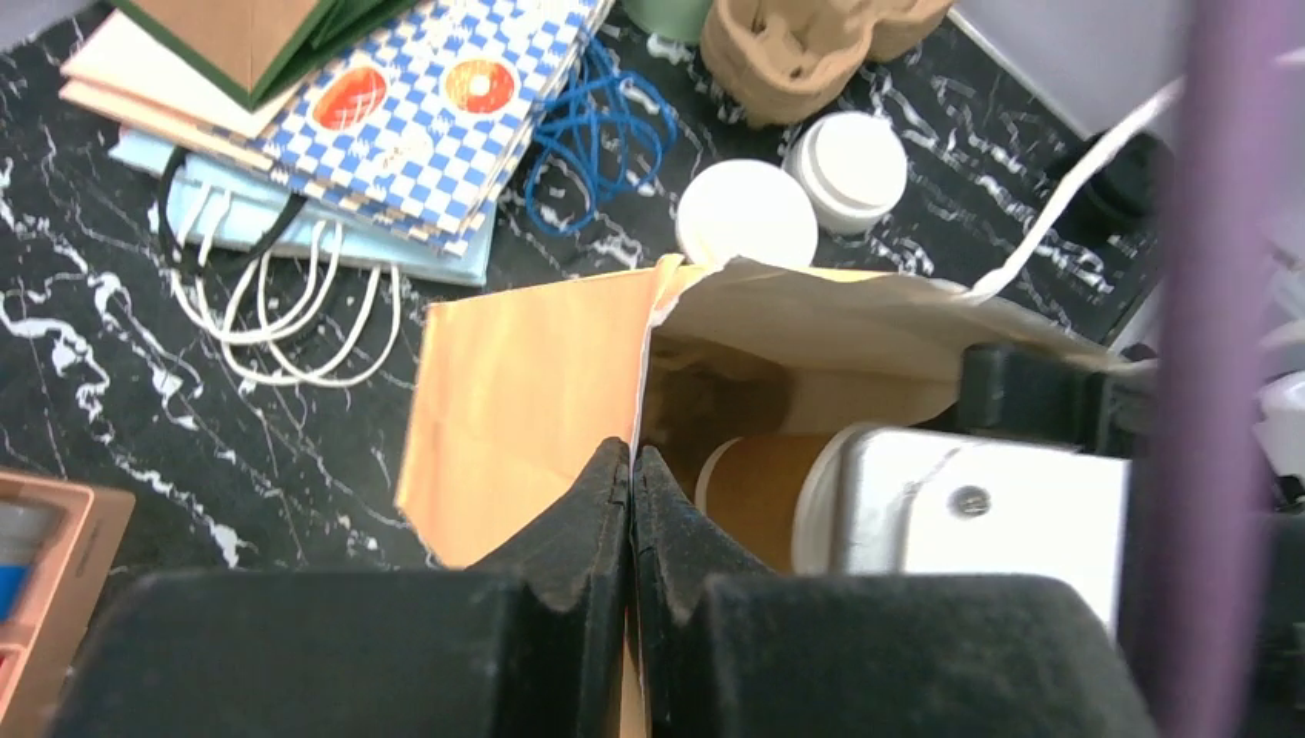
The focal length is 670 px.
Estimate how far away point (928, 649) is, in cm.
3.1
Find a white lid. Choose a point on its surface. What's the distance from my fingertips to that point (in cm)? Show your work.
Where the fingertips would meet: pixel (629, 454), depth ≈ 14.9 cm
White lid: pixel (745, 216), depth ≈ 40.4 cm
Ahead = object depth − fingertip depth = 40.4 − 14.9 = 25.5 cm
Right of the fingertips ≈ 6.6 cm
Down from the fingertips ≈ -11.5 cm
Straight-line distance = √(ahead² + right² + down²) = √(25.5² + 6.6² + (-11.5)²) = 28.7 cm
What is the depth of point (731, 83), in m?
0.486
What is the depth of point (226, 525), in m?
0.405
